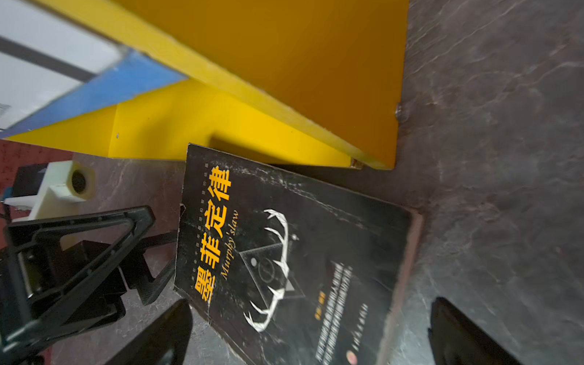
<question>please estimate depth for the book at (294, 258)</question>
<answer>Measured from the camera, the book at (294, 258) is 6.8 in away.</answer>
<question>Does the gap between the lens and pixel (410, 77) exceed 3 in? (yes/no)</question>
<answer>Yes</answer>
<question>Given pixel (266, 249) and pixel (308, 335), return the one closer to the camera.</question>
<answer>In this photo, of pixel (266, 249) and pixel (308, 335), the one closer to the camera is pixel (308, 335).</answer>
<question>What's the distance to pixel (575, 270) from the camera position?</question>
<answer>Pixel (575, 270) sits 4.1 in from the camera.</answer>
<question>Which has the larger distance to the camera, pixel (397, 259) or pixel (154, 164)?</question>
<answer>Ranking pixel (397, 259) and pixel (154, 164) by depth, the farther comes out as pixel (154, 164).</answer>
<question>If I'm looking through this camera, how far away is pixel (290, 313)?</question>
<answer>The distance from the camera to pixel (290, 313) is 6.8 in.</answer>
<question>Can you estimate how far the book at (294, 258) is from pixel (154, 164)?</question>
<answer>Pixel (154, 164) and the book at (294, 258) sit about 11.5 in from each other.</answer>
